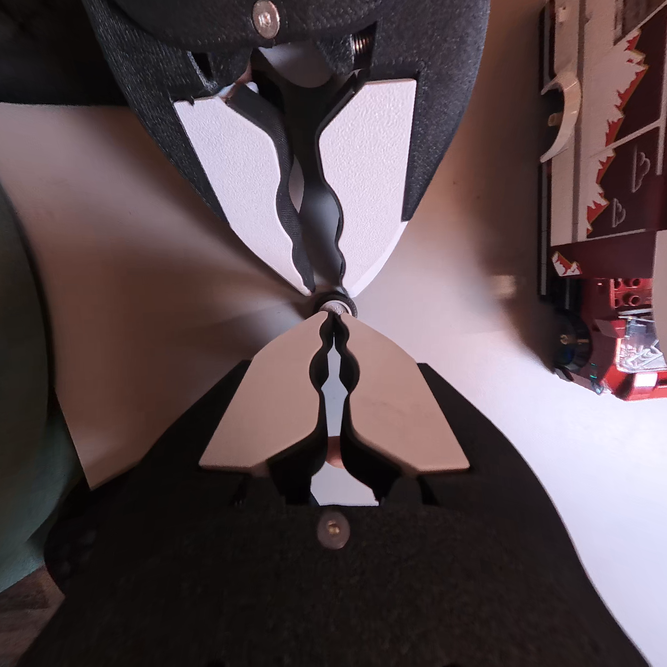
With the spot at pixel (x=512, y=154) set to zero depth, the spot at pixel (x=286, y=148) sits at -47 mm.
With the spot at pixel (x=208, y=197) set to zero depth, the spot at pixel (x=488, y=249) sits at 47 mm.
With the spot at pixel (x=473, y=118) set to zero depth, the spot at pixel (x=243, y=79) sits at -50 mm.
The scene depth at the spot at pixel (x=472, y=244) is 149 mm.
